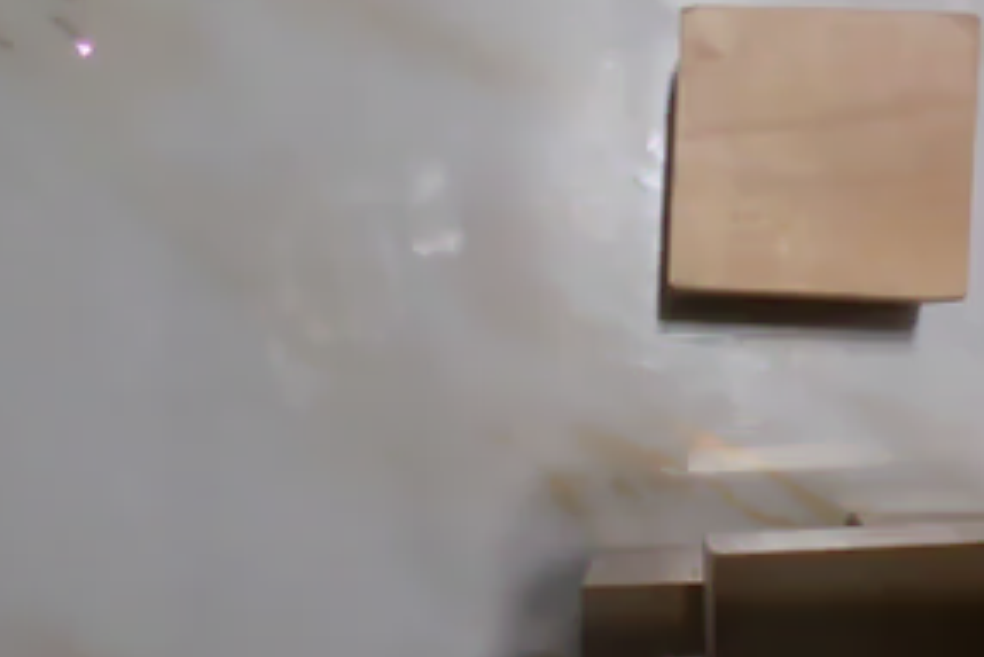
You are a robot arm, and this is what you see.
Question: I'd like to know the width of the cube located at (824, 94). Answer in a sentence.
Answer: That'd be about 1.9 in.

